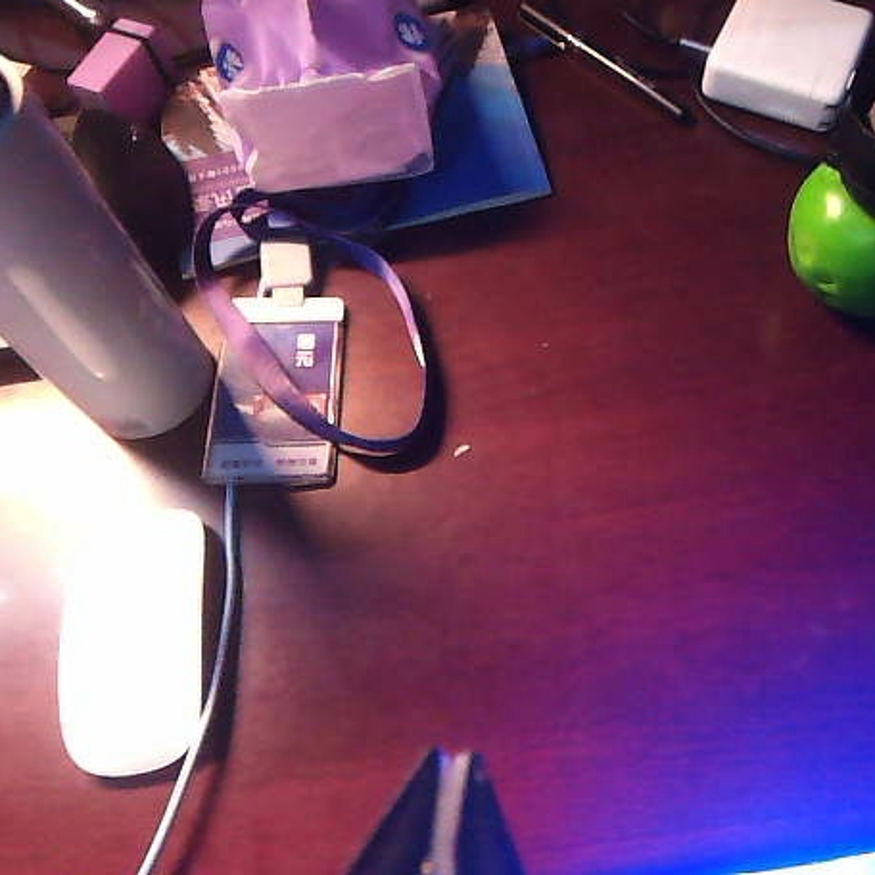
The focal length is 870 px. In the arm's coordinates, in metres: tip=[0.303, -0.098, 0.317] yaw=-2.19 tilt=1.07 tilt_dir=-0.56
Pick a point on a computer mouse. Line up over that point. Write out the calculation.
Computer mouse: pixel (133, 591)
Going straight down, the gripper lands: below the image
Offset right in the image ≈ -0.191 m
Offset up in the image ≈ 0.115 m
Image right, in the arm's axes = (cos(yaw), sin(yaw)) = (cos(-2.19), sin(-2.19)) = (-0.580, -0.814)
Image up, in the arm's axes = (-sin(yaw), cos(yaw)) = (0.814, -0.580)
Move = offset right × image right + offset up × image up = -0.191 × (-0.580, -0.814) + 0.115 × (0.814, -0.580) = (0.204, 0.089) m
Target = tip + move = (0.303, -0.098) + (0.204, 0.089) = (0.507, -0.009) m
Distance to move = √(0.204² + 0.089²) = 0.223 m
Lined up already (within 0.02 m)? 0.223 ≥ 0.02, so no
